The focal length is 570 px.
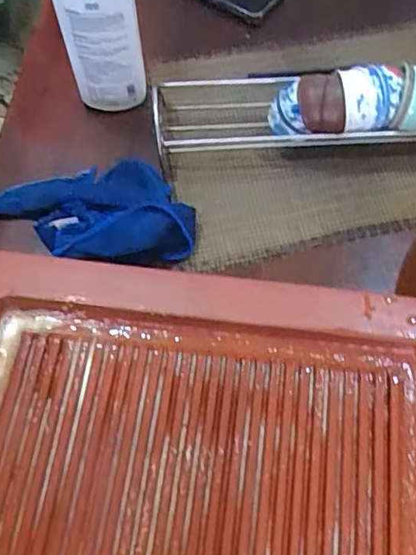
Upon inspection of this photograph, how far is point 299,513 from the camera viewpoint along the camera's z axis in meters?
0.447

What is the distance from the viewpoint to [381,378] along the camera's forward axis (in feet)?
1.618

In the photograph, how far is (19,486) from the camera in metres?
0.467

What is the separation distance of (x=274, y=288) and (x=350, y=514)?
0.194 metres

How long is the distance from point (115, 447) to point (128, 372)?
61 mm

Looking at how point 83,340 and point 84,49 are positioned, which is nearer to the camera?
point 83,340

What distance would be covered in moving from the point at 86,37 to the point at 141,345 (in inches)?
11.85

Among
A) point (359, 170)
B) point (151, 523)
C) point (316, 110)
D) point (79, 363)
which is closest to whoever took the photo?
point (151, 523)

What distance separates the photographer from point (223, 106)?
62.2cm

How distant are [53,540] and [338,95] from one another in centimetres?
47.3

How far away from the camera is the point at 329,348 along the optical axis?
19.81 inches

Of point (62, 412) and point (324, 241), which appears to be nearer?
point (62, 412)

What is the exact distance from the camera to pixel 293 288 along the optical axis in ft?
1.677

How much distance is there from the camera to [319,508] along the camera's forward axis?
44.7cm

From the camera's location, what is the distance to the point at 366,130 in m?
0.577

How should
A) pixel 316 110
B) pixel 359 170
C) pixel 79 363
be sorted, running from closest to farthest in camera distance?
1. pixel 79 363
2. pixel 316 110
3. pixel 359 170

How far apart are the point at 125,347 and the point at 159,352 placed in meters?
0.030

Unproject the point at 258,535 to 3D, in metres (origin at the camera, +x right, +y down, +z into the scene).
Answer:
(0.039, 0.198, 0.444)

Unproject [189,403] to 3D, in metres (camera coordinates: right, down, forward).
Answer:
(-0.015, 0.106, 0.486)

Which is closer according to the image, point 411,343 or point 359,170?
point 411,343

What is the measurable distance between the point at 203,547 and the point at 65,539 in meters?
0.105

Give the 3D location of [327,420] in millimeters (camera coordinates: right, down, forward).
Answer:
(101, 119, 476)

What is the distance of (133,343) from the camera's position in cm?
50.8
